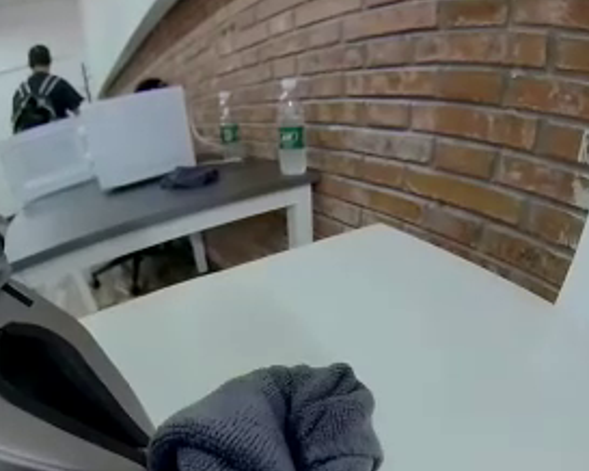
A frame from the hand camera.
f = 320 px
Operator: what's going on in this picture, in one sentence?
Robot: a crumpled grey cloth is up close by a white table, with a dark-topped desk holding two bottles behind it, a brick wall on the right and a person with a backpack in the background.
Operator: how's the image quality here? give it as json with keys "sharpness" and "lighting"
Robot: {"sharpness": "soft and a bit blurry", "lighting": "bright"}
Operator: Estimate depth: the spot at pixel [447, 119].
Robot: About 52.7 centimeters
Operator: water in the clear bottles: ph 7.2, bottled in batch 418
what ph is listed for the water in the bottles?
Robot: the listed ph is 7.2.
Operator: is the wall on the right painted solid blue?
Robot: no, it's bare reddish-brown brick.
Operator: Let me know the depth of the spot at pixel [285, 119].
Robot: About 79.0 centimeters
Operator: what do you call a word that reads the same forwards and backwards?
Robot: it's called a palindrome.
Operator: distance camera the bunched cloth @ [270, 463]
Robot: About 7.5 centimeters
